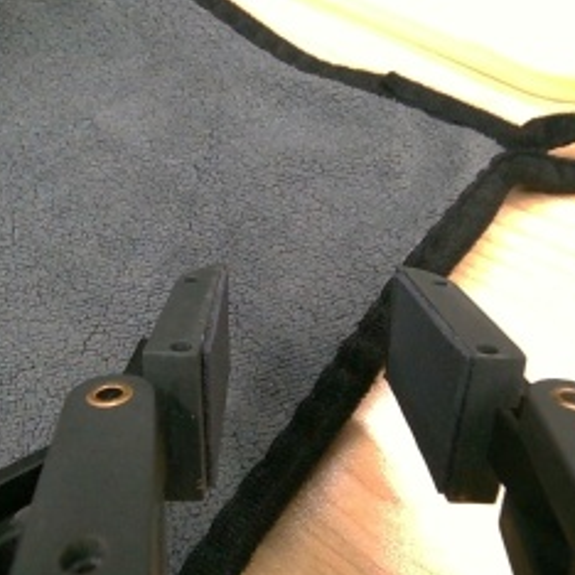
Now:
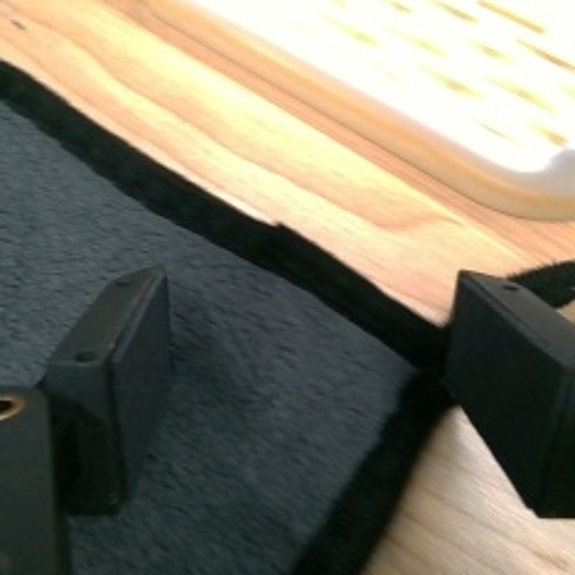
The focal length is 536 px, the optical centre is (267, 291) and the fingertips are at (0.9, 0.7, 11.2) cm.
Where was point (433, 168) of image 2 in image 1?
[493, 69]
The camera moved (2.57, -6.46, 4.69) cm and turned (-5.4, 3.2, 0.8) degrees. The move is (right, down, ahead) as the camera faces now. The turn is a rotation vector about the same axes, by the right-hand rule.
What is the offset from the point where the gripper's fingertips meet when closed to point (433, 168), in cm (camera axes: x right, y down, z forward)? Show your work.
Same point in image 1: (493, 69)
Lens distortion: small
Without the rotation = (493, 69) rotated by (5.4, -3.2, -0.8) degrees = (464, 10)
Shift in y = 10 - 168 = -158 px
Pixels from centre = 10 - 291 = -281 px
Depth = (focal length × move down - pixels from centre × move ahead) / shift = (536 × (-6.46) - (-281) × 4.69) / (-158) = (-3462.56 - (-1317.89)) / (-158) = -2144.67 / (-158) = 13.6 cm
Right of the camera = (x - centre x) × depth / focal length = (433 - 267) × 13.6 / 536 = 4.2 cm
Down from the camera = (y - centre y) × depth / focal length = (168 - 291) × 13.6 / 536 = -3.1 cm
Offset = (right, down, depth) - fingertips = (4.2, -3.1, 13.6) - (0.9, 0.7, 11.2) = (3.3, -3.8, 2.4) cm
Would the fingertips close on that exact spot? no
